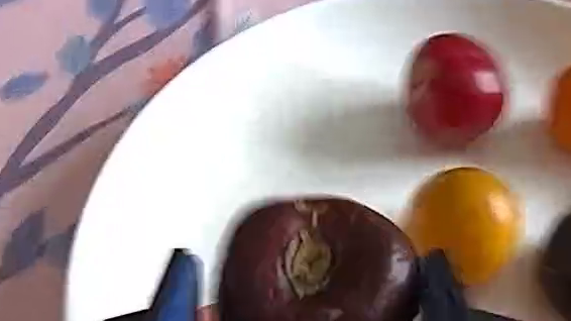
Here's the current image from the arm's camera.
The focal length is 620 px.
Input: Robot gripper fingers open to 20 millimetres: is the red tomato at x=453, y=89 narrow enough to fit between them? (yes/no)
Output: No.
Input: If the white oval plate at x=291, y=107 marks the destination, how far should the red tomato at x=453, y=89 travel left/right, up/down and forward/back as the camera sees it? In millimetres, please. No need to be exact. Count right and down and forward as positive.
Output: (-57, +6, +29)
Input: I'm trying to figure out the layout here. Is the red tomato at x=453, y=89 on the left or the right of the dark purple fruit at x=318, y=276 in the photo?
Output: right
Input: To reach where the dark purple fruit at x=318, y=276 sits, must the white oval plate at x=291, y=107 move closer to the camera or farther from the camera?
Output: closer
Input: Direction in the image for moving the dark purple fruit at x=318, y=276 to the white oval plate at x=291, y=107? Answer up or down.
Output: up
